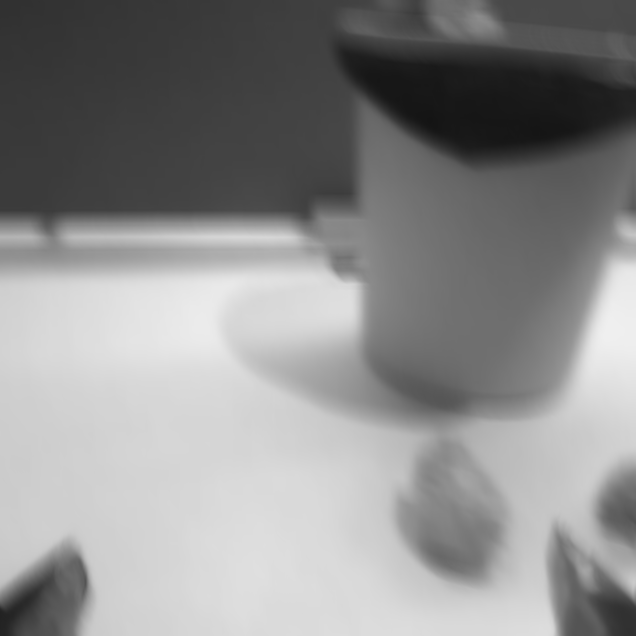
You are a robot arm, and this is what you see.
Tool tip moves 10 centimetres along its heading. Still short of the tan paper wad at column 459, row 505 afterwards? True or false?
true
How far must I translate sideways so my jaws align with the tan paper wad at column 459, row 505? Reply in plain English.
About 5.3 centimetres to the right, I think.
